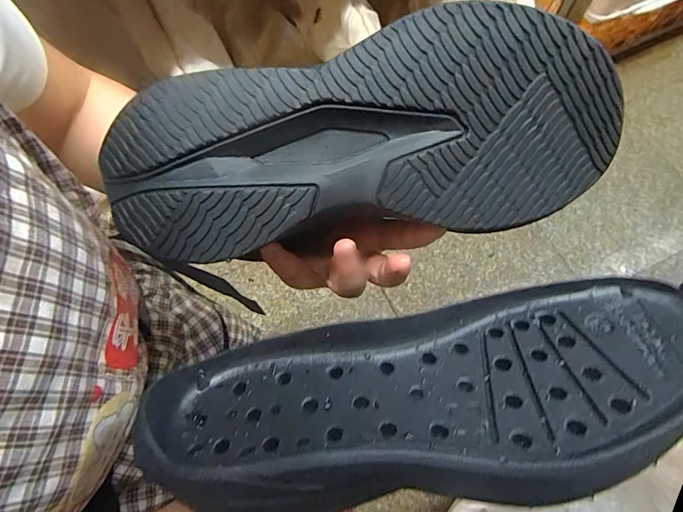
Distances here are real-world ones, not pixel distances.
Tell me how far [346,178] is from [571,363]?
0.491ft

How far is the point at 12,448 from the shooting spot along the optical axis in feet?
0.564

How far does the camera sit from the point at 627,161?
1585 mm

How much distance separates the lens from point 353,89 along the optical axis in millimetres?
205

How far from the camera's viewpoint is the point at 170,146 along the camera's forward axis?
208 millimetres

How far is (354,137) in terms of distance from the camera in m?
0.219

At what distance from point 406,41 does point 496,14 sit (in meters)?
0.043

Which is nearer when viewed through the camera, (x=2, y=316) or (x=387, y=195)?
(x=2, y=316)

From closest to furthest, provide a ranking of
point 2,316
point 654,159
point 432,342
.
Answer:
1. point 2,316
2. point 432,342
3. point 654,159

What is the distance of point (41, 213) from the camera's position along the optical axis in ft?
0.628

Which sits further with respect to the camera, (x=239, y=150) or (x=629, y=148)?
(x=629, y=148)

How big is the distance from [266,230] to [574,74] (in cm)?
17.6

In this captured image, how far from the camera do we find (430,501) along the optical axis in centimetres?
107.6

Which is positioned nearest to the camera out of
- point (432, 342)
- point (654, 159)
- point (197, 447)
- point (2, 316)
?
point (2, 316)

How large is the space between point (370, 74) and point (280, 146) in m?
0.056

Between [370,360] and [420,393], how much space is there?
0.032 metres

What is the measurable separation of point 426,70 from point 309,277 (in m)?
0.142

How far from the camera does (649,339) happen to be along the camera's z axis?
20.5 centimetres

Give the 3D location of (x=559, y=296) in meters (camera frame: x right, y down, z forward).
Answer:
(0.126, 0.023, 0.234)

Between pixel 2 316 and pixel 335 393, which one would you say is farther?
pixel 335 393

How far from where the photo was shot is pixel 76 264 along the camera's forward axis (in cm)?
20.6

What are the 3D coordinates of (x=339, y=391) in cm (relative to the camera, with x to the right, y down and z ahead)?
(-0.1, 7.1, 21.2)

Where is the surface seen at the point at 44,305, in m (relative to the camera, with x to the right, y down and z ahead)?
(-0.128, 0.022, 0.185)
